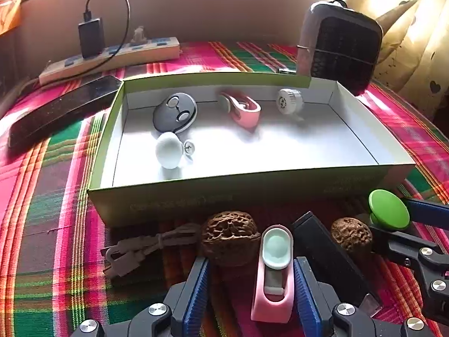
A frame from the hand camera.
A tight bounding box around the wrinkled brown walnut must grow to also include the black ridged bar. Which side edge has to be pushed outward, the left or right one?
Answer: right
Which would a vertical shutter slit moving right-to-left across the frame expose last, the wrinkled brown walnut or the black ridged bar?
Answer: the wrinkled brown walnut
